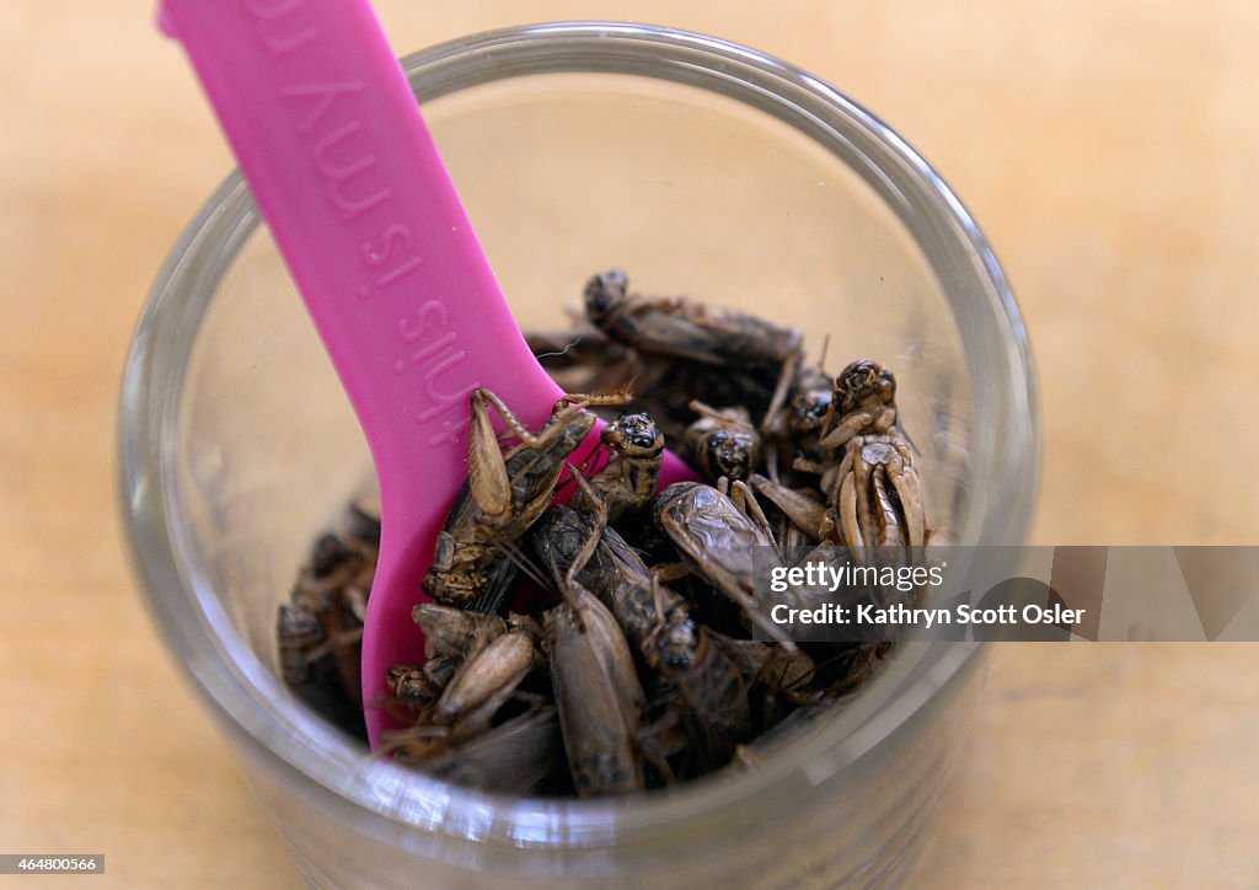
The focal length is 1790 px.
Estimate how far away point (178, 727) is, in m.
0.170
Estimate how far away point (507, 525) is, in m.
0.139
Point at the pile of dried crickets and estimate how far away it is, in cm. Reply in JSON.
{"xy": [622, 559], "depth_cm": 13.9}
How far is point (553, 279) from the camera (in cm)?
18.4
